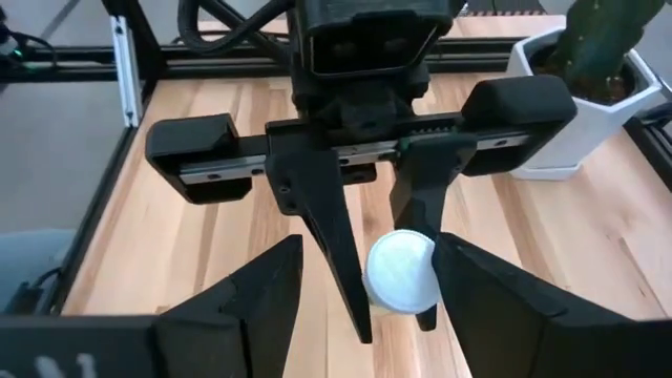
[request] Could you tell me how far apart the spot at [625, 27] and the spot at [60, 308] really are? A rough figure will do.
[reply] 61 cm.
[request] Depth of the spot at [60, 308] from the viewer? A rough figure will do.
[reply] 34 cm.
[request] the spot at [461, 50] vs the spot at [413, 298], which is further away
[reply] The spot at [461, 50].
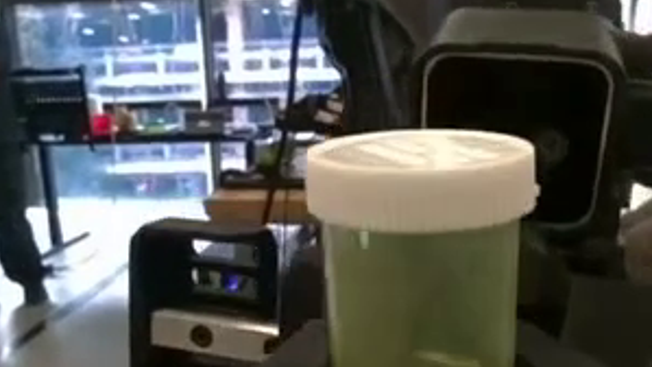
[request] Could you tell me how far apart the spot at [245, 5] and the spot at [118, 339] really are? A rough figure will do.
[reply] 217 cm.
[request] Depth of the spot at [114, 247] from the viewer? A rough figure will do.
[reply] 444 cm.
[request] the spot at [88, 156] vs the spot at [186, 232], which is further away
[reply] The spot at [88, 156].
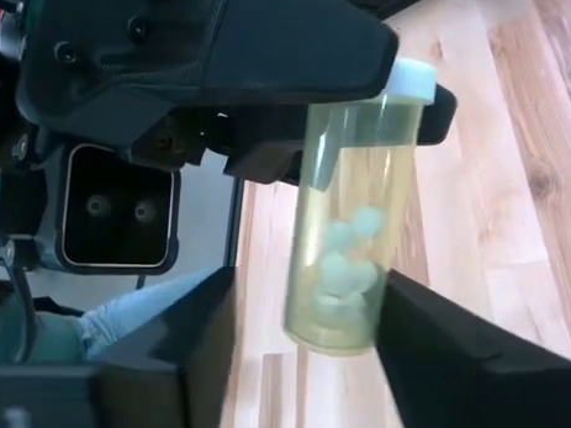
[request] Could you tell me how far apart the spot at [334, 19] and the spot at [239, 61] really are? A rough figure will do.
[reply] 2 cm.
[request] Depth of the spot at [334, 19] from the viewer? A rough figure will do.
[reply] 7 cm.
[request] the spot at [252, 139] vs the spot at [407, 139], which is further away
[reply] The spot at [252, 139].
